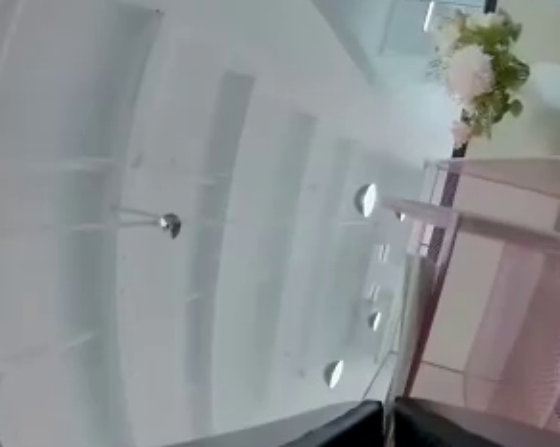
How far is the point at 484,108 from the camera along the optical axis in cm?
35.9

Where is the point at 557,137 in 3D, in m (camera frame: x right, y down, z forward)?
(0.599, -0.223, 0.446)

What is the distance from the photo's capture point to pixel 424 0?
9.538 feet

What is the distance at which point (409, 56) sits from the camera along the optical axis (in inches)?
118.53

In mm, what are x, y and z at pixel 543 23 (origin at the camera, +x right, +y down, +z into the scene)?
(619, -563, 470)

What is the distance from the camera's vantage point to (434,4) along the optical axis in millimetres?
2854

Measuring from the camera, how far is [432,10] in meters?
2.892

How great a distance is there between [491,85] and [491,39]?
78 mm

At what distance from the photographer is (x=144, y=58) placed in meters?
2.404

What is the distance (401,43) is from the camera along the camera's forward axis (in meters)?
3.153

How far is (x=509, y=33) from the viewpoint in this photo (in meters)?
0.304

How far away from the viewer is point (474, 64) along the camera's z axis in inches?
11.81

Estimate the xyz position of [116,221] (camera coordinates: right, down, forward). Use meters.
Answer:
(-1.425, -0.035, 2.558)
